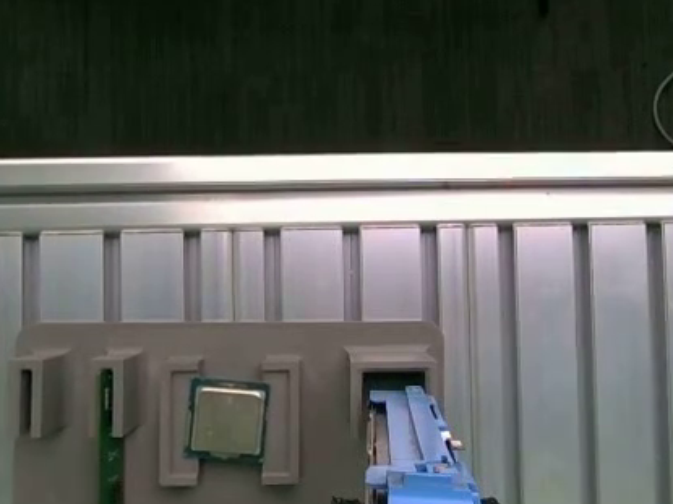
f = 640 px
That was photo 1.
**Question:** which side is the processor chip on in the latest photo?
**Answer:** left

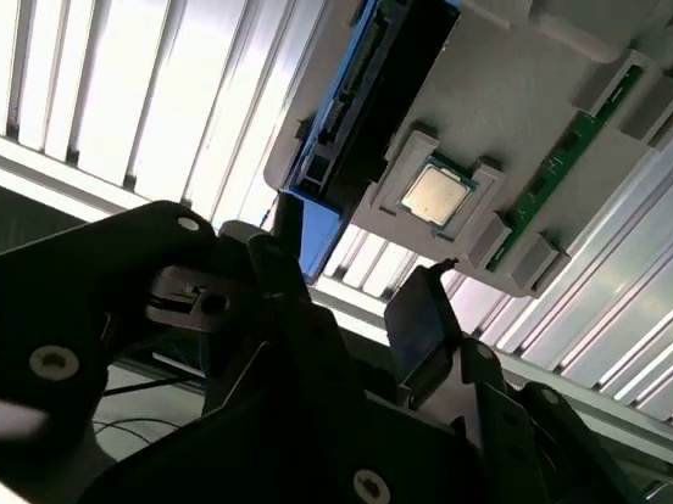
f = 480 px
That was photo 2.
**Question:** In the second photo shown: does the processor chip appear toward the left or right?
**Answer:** right

